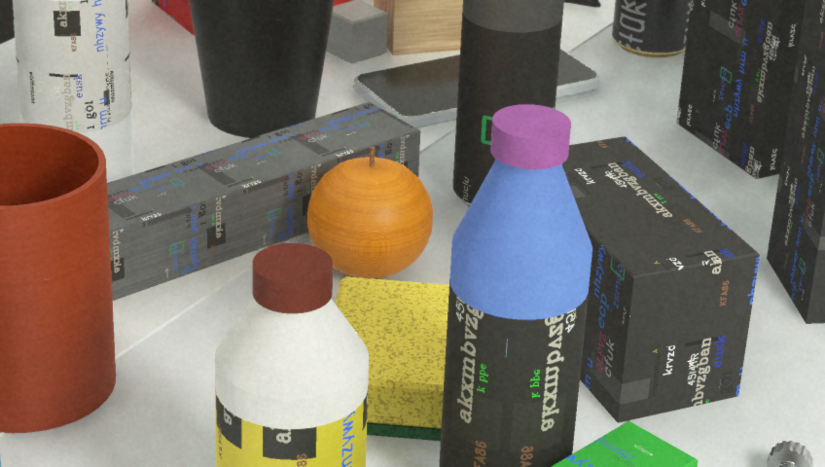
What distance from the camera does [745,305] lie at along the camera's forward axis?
2.740 feet

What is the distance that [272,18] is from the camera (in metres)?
1.027

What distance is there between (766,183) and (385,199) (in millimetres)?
259

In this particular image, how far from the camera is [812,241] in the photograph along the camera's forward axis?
0.906m

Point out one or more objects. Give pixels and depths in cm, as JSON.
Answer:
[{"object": "box", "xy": [657, 286], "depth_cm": 80.9}, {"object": "sponge", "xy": [400, 352], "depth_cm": 83.0}]

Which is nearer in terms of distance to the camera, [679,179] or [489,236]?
[489,236]

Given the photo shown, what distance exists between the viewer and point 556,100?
1.141 meters

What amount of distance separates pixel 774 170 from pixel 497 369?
0.388 meters

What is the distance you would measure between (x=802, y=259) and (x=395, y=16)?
0.358m

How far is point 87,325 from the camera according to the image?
80.5 centimetres

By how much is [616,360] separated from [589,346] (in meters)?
0.026

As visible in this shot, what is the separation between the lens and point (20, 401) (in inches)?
31.64

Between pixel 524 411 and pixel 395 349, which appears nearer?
pixel 524 411

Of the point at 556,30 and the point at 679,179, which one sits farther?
the point at 679,179

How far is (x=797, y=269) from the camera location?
93.0cm

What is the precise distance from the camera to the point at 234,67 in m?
1.048

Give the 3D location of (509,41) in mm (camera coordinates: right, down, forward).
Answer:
(50, -99, 954)

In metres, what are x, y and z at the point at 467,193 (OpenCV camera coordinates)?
(0.030, -0.022, 1.006)
